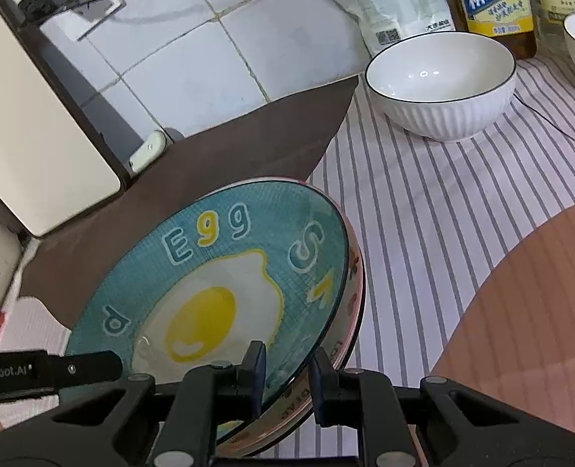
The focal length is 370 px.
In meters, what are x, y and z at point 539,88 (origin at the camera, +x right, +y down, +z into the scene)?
(0.231, -0.139, 0.270)

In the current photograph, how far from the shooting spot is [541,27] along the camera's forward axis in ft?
0.942

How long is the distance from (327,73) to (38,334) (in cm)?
48.4

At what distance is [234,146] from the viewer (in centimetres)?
41.6

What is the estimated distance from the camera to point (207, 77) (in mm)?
432

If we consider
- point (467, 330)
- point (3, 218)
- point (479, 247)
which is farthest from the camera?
point (3, 218)

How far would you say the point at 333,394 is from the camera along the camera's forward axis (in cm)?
9.2

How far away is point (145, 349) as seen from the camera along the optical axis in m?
0.209

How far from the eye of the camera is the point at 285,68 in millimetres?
419

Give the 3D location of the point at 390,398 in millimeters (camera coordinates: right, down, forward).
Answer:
(24, 38, 78)

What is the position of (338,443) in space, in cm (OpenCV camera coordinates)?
(2.8, 11.2, 17.8)

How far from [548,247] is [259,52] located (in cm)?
36.1

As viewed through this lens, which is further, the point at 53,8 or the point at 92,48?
the point at 92,48

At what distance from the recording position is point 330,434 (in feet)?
0.601

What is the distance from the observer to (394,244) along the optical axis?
243mm

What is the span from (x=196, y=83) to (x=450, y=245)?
36.3cm

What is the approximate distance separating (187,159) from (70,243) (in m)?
0.220

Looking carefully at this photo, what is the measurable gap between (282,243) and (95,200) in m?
0.407

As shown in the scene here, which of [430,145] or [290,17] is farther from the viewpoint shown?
[290,17]

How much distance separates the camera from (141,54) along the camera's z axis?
15.81 inches

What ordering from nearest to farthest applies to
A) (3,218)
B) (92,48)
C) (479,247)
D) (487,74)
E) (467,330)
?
1. (467,330)
2. (479,247)
3. (487,74)
4. (92,48)
5. (3,218)

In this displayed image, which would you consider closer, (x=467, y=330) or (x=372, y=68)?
(x=467, y=330)

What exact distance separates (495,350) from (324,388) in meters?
0.128
